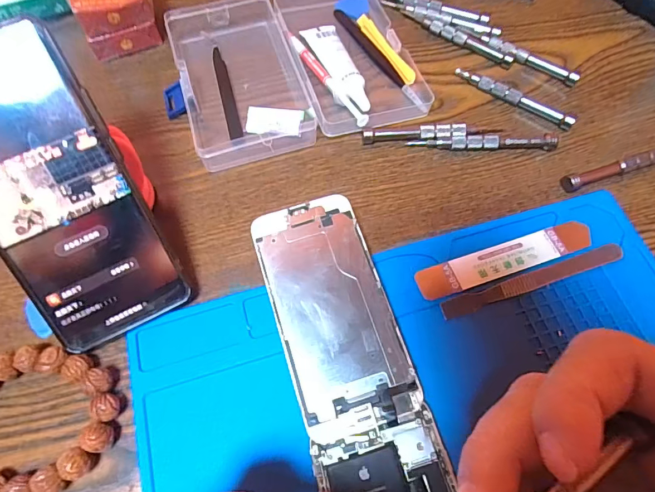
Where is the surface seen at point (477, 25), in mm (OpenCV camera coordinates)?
(124, -183, 346)

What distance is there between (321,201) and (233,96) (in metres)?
0.13

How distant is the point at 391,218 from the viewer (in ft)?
0.92

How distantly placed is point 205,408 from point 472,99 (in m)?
0.29

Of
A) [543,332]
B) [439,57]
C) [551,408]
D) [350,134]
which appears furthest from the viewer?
[439,57]

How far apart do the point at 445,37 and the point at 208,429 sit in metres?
0.34

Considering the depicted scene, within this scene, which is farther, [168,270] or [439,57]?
[439,57]

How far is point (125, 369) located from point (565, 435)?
221 millimetres

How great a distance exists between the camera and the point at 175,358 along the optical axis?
0.24 m

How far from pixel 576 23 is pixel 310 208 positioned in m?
0.30

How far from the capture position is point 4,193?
211 millimetres

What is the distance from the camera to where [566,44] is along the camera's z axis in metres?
0.35

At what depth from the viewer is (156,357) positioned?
0.24 m

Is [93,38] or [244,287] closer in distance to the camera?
[244,287]

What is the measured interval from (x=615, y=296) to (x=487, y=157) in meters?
0.12

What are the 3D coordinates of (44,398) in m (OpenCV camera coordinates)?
(-0.158, 0.085, 0.233)

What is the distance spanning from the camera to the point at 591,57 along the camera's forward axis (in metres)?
0.34

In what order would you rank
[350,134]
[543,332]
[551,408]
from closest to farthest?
1. [551,408]
2. [543,332]
3. [350,134]

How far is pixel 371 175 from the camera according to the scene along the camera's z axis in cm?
29.4

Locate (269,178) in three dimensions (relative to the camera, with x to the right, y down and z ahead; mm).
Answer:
(-41, -47, 294)

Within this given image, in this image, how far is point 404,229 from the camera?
27.5 cm

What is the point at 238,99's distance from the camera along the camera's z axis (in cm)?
32.4

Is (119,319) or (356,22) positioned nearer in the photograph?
(119,319)
